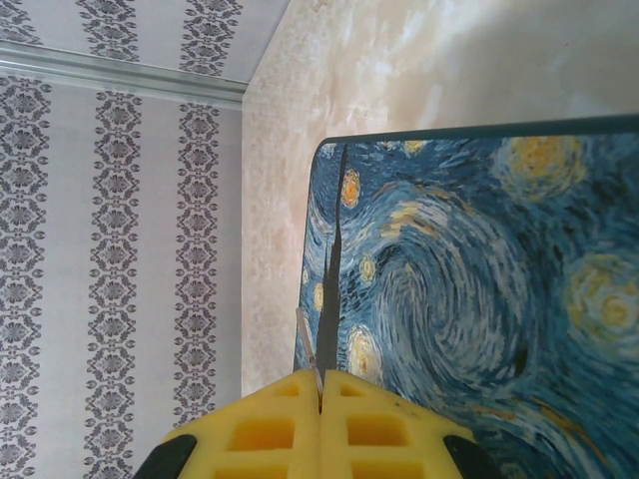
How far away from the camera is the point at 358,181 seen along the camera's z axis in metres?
0.122

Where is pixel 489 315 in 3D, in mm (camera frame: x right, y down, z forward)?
(34, 14, 77)

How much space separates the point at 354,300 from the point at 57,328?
0.661 meters

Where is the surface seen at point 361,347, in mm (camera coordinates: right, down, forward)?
(13, 32, 120)

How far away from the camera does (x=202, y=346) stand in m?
0.696

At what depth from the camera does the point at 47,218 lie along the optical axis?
0.620 meters

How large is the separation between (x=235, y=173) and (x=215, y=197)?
0.060m

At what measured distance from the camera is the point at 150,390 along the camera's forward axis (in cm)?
65.9

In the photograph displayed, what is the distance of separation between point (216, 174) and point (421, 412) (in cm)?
70.8

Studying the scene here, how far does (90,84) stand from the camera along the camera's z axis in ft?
2.139

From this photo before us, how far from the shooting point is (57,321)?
61.6 centimetres

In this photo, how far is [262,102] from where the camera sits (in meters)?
0.560

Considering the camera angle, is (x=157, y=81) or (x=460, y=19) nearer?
(x=460, y=19)

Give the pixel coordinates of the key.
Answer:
[307, 347]

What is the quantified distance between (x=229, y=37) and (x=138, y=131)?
0.767 ft

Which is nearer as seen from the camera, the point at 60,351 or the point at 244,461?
the point at 244,461

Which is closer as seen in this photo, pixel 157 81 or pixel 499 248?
pixel 499 248

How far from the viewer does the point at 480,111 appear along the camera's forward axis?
17.7 cm
